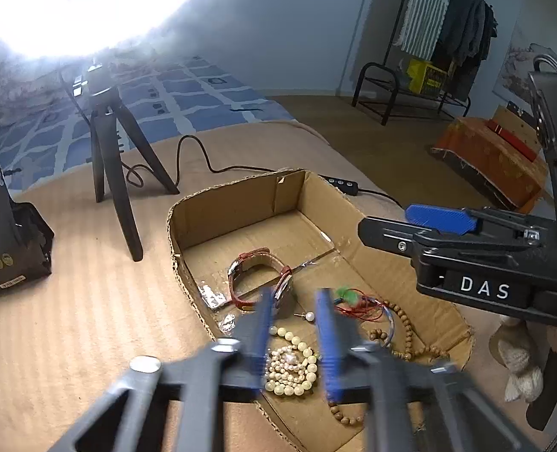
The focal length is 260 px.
nearest to cam (pixel column 320, row 118|pixel column 188, row 368) = pixel column 188, row 368
pixel column 368, row 204 to pixel column 188, row 368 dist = 35 centimetres
which farther pixel column 339, row 328 or pixel column 165, row 63 = pixel column 165, row 63
pixel column 139, row 347 depth value = 19 centimetres
direct distance pixel column 139, row 347–pixel column 165, row 63 = 124 centimetres
